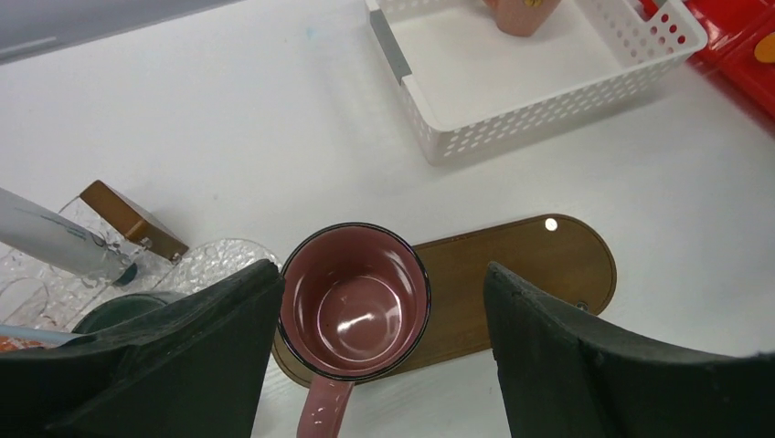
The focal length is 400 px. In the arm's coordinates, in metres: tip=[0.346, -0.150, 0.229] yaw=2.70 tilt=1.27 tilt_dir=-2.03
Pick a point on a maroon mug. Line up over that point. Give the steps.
Maroon mug: at (356, 298)
Where the gripper would land: (379, 328)
Offset right in the picture ≈ -0.020 m
Offset up in the picture ≈ 0.024 m
Picture right, in the arm's axes = (cos(yaw), sin(yaw)) = (cos(2.70), sin(2.70)) = (-0.904, 0.427)
Picture up, in the arm's axes = (-sin(yaw), cos(yaw)) = (-0.427, -0.904)
Move = offset right × picture right + offset up × picture up = -0.020 × (-0.904, 0.427) + 0.024 × (-0.427, -0.904) = (0.008, -0.030) m
New position = tip + move = (0.346, -0.150) + (0.008, -0.030) = (0.354, -0.180) m
Distance to move = √(0.008² + (-0.030)²) = 0.031 m
Lined up before moving (within 0.02 m)? 0.031 ≥ 0.02, so no
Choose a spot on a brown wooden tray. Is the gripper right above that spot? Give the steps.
Brown wooden tray: at (560, 257)
Where the gripper would land: (379, 328)
Offset right in the picture ≈ 0.161 m
Offset up in the picture ≈ 0.064 m
Picture right, in the arm's axes = (cos(yaw), sin(yaw)) = (cos(2.70), sin(2.70)) = (-0.904, 0.427)
Picture up, in the arm's axes = (-sin(yaw), cos(yaw)) = (-0.427, -0.904)
Move = offset right × picture right + offset up × picture up = 0.161 × (-0.904, 0.427) + 0.064 × (-0.427, -0.904) = (-0.173, 0.011) m
New position = tip + move = (0.346, -0.150) + (-0.173, 0.011) = (0.173, -0.139) m
Distance to move = √((-0.173)² + 0.011²) = 0.173 m
Lined up (within 0.02 m)? 0.173 ≥ 0.02, so no
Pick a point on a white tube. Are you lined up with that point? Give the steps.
White tube: at (36, 230)
Where the gripper would land: (379, 328)
Offset right in the picture ≈ -0.213 m
Offset up in the picture ≈ 0.043 m
Picture right, in the arm's axes = (cos(yaw), sin(yaw)) = (cos(2.70), sin(2.70)) = (-0.904, 0.427)
Picture up, in the arm's axes = (-sin(yaw), cos(yaw)) = (-0.427, -0.904)
Move = offset right × picture right + offset up × picture up = -0.213 × (-0.904, 0.427) + 0.043 × (-0.427, -0.904) = (0.174, -0.130) m
New position = tip + move = (0.346, -0.150) + (0.174, -0.130) = (0.520, -0.280) m
Distance to move = √(0.174² + (-0.130)²) = 0.217 m
Lined up (within 0.02 m)? 0.217 ≥ 0.02, so no
